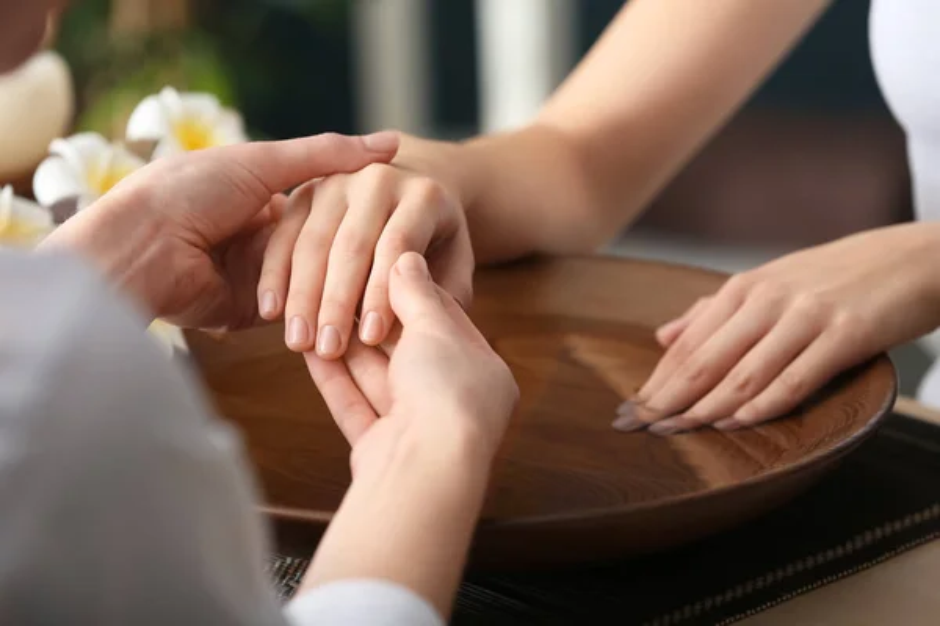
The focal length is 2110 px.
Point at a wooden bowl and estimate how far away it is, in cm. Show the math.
Pixel: (560, 420)
Endpoints: (221, 413), (873, 426)
Size in the image = √((873 − 221)² + (426 − 413)²) = 652 px
True size ≈ 35.0 cm
Distance from the camera = focal length × true size ÷ size in the image = 2110 × 35.0 ÷ 652 = 113.3 cm
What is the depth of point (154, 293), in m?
1.165
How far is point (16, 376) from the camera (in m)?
0.706
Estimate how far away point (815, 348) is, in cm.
117.8
